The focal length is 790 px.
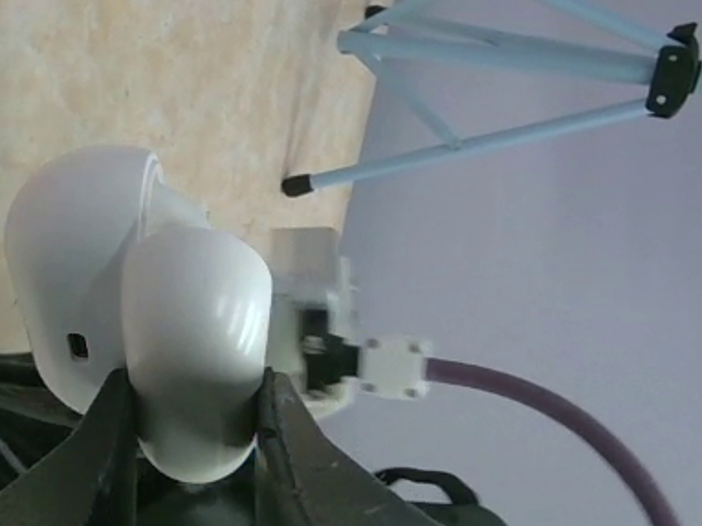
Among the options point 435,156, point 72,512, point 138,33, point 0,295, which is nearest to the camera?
point 72,512

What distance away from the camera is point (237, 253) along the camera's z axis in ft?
0.386

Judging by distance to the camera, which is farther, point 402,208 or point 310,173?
point 402,208

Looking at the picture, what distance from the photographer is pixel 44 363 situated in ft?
0.452

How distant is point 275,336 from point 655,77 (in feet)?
1.669

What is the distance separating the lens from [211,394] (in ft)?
0.402

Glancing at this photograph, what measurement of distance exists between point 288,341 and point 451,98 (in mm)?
781

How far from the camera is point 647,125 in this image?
936 mm

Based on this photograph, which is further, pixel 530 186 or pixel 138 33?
pixel 530 186

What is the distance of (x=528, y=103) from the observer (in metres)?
0.973

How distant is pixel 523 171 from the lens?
3.166 ft

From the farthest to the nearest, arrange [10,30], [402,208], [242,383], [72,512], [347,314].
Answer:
[402,208]
[10,30]
[347,314]
[242,383]
[72,512]

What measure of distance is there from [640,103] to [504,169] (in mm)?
300

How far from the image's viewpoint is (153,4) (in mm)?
464

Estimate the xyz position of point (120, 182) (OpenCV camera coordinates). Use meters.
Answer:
(-0.036, -0.013, 0.120)

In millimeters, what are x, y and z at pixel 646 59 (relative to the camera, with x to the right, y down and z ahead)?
(226, -159, 677)

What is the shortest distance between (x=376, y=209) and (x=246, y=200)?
0.359 meters

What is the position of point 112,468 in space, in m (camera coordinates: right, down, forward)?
(-0.030, 0.026, 0.095)

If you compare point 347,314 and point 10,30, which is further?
point 10,30

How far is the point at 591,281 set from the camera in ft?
3.094

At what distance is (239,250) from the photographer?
11.8 cm

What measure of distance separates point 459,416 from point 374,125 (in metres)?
0.363

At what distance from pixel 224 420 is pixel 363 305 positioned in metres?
0.878
